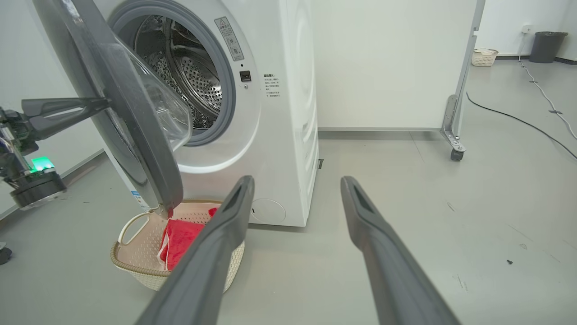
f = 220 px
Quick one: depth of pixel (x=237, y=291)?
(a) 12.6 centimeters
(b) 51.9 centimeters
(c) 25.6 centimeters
(b) 51.9 centimeters
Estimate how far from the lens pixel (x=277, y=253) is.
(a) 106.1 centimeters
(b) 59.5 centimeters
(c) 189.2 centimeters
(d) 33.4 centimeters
(b) 59.5 centimeters
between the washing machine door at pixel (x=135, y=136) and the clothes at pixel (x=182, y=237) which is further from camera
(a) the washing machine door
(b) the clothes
(b) the clothes
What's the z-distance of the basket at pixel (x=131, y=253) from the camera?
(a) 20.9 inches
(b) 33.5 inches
(a) 20.9 inches
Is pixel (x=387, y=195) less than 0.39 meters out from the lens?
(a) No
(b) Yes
(a) No
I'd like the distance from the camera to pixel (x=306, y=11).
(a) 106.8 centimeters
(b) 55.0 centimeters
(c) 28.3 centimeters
(b) 55.0 centimeters
